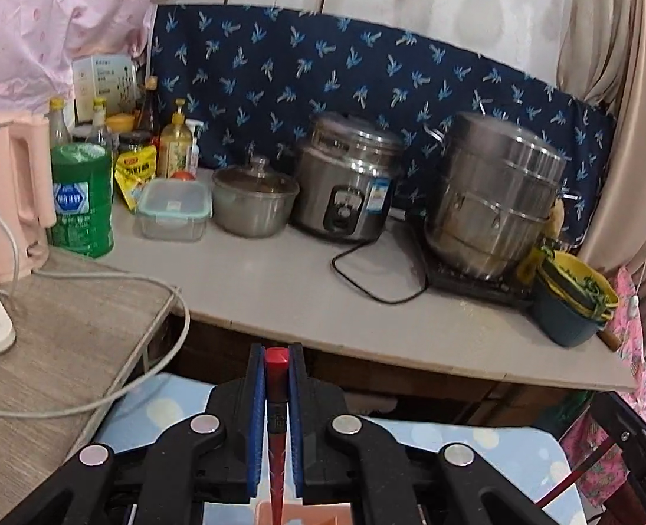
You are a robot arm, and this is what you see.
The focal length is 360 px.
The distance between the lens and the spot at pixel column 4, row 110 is 0.409m.
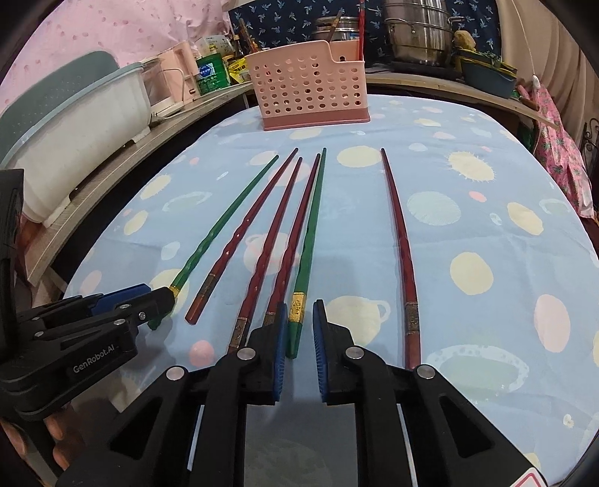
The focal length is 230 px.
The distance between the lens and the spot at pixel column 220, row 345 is 0.130m.
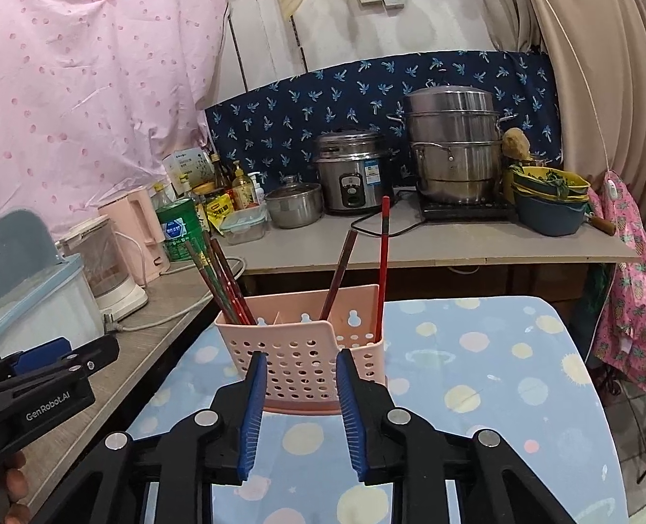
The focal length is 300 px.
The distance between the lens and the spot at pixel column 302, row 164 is 1.207m.
